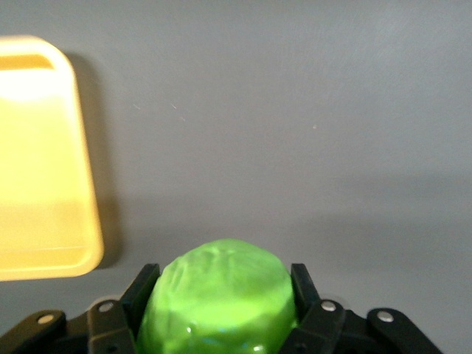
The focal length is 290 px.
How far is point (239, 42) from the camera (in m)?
0.311
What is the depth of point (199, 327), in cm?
10.7
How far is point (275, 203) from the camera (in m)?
0.348
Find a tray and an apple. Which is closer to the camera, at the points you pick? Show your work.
Tray: at (43, 250), depth ≈ 35.7 cm
Apple: at (219, 295), depth ≈ 11.5 cm
Depths: 11.5 < 35.7
Answer: apple
